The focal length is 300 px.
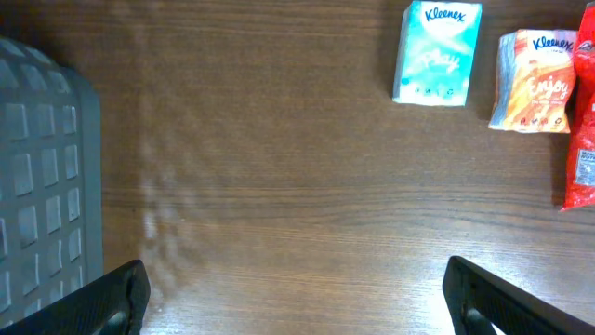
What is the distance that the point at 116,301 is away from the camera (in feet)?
0.260

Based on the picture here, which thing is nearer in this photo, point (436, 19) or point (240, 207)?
point (436, 19)

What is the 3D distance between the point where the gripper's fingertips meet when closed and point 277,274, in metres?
0.223

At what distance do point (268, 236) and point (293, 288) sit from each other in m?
0.060

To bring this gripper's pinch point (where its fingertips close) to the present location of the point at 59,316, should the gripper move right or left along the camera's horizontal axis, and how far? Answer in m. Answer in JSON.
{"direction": "left", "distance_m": 0.049}

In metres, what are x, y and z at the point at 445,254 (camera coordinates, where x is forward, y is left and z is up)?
(0.287, -0.141, -0.082)

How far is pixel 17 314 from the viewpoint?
214 mm

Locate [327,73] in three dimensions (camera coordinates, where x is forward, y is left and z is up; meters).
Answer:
(0.266, -0.026, 0.084)

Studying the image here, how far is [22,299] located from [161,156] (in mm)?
147

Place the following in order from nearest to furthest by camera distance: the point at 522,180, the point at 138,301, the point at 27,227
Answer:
1. the point at 138,301
2. the point at 27,227
3. the point at 522,180

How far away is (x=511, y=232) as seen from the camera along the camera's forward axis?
0.278 m

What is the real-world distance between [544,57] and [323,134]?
175 mm

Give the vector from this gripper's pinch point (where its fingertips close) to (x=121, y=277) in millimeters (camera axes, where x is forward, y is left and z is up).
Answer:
(-14, 47, 4)

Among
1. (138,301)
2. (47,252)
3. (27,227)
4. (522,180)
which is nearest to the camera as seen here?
(138,301)

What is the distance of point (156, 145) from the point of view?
0.954ft

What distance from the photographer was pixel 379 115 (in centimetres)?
26.9

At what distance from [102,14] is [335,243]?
303 millimetres

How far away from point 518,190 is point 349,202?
152 millimetres

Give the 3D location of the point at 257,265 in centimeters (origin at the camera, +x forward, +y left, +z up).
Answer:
(30.5, 4.1, -9.8)

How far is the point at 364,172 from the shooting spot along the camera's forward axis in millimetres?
279

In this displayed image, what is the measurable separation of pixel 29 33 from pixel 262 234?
290 mm

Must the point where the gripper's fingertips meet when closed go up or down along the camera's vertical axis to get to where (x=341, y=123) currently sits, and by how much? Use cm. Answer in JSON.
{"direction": "up", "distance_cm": 7.4}

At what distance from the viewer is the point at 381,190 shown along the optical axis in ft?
0.921

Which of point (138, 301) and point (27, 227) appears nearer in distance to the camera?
point (138, 301)

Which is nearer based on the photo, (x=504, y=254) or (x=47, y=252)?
(x=47, y=252)

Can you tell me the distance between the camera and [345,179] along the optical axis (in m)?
0.282

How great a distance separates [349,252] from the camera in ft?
0.966
